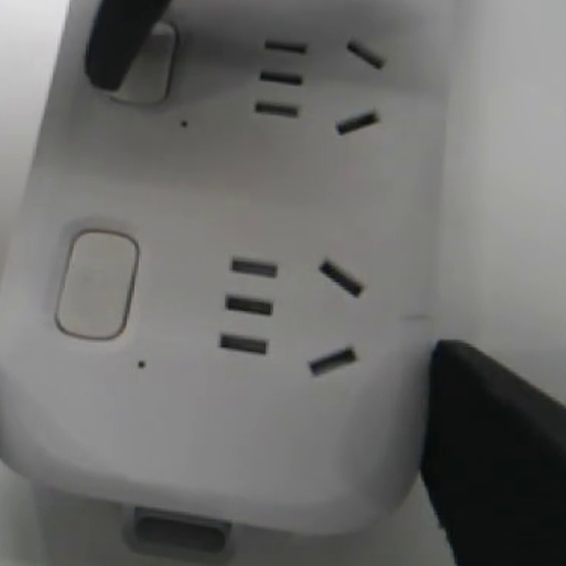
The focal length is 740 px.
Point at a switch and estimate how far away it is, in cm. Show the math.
Position in the image: (153, 71)
Edge pixels: (128, 103), (177, 38)
Span in the image = sqrt((177 - 128)**2 + (103 - 38)**2) = 81 px
Actual span ~ 1.5 cm
Distance from the camera = focal length * actual span / span in the image = 740 * 1.5 / 81 = 13.7 cm
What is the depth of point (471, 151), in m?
0.161
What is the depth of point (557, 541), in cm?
8.4
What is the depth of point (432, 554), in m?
0.061
